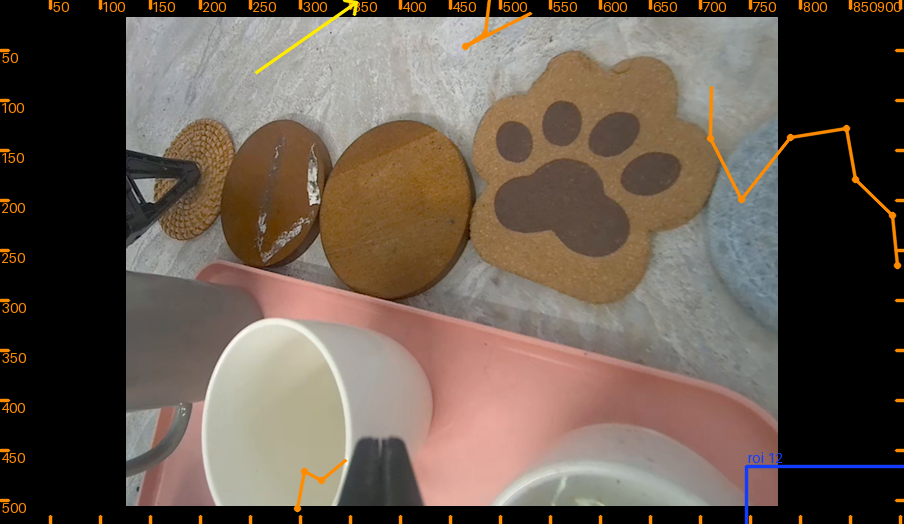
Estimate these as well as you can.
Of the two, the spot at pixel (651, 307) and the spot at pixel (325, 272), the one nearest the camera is the spot at pixel (651, 307).
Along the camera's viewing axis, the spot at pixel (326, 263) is thirty-one centimetres out.
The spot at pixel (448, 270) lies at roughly twenty-seven centimetres from the camera.
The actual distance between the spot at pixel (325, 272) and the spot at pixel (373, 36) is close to seventeen centimetres.
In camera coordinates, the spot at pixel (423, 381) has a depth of twenty-five centimetres.
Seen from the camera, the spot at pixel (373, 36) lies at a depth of thirty-two centimetres.
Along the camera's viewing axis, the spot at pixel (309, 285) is twenty-nine centimetres out.
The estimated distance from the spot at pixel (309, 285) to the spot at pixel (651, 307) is twenty centimetres.
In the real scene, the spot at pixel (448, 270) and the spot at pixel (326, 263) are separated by nine centimetres, point to point.
